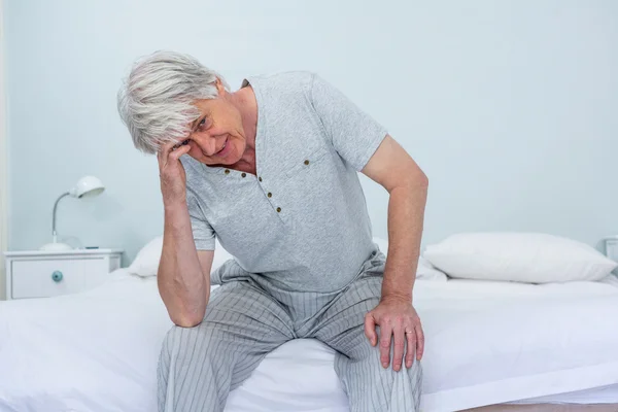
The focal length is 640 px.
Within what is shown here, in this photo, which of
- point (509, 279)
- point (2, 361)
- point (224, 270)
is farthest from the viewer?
point (509, 279)

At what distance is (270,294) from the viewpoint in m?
1.43

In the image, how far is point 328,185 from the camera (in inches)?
51.6

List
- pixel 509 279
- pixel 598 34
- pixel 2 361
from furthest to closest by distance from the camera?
pixel 598 34, pixel 509 279, pixel 2 361

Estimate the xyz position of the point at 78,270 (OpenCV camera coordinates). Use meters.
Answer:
(-1.00, 0.28, 2.76)

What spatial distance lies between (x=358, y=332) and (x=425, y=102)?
195 cm

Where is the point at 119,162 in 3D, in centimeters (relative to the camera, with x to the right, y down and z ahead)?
(-91, -21, 307)

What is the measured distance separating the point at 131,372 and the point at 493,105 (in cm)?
224

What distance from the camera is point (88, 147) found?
10.1ft

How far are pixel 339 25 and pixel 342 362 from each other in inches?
84.2

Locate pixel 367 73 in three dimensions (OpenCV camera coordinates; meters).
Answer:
(0.28, -0.63, 3.01)

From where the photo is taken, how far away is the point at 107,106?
3.10m

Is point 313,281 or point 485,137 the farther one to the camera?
point 485,137

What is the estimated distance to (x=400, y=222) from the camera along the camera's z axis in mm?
1240

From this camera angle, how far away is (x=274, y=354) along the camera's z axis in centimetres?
127

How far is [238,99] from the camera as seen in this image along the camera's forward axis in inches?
52.4

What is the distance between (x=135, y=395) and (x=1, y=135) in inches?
89.2

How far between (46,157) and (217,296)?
81.8 inches

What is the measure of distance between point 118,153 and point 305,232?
2.02m

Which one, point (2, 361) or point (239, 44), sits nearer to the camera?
point (2, 361)

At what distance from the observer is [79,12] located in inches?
123

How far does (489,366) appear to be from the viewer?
1233 millimetres

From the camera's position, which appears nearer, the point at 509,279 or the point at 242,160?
the point at 242,160
